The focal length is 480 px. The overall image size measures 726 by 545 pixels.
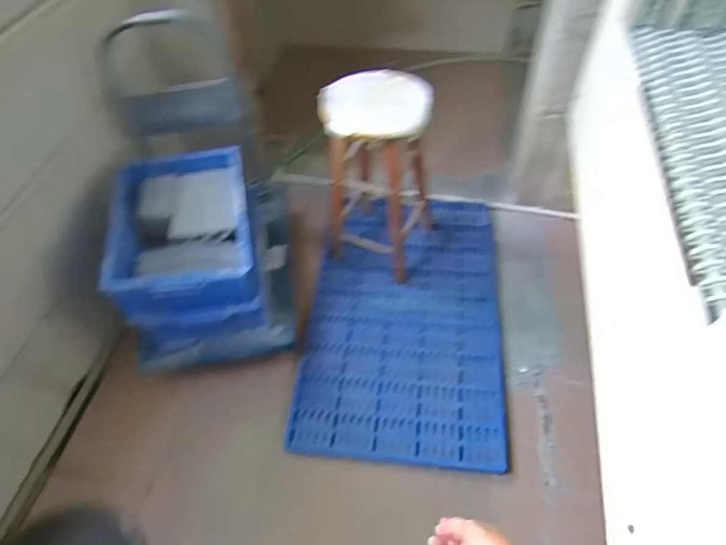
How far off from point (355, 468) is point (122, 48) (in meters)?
1.368

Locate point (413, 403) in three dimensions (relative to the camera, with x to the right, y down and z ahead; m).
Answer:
(0.144, 0.377, 1.390)

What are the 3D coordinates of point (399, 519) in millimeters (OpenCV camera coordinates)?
(88, 604, 1186)

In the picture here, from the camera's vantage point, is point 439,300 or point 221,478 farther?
point 439,300

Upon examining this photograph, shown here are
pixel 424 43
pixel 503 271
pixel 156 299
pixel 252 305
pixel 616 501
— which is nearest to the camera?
pixel 616 501

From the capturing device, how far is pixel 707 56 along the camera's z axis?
0.844 meters

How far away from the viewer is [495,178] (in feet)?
6.412

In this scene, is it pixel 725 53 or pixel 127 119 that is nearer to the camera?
pixel 725 53

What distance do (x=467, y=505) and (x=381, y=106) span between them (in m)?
1.046

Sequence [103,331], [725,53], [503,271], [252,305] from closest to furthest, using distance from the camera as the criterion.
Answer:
[725,53] → [252,305] → [103,331] → [503,271]

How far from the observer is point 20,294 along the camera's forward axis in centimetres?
128.1

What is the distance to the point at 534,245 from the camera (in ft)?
5.492

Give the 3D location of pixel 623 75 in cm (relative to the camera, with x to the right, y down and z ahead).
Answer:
(48.1, -36.5, 88.5)

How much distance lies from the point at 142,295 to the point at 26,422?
634 millimetres

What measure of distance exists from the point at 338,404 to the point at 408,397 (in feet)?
0.676

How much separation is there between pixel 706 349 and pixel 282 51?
2.369m

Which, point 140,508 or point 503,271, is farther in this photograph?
point 503,271

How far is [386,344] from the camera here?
1.532 metres

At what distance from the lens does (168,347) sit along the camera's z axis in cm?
136.8

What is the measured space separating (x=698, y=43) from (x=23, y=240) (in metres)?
1.595

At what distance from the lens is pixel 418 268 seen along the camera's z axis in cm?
170.6

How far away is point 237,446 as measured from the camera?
1.387 meters

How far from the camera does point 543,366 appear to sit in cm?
158.4
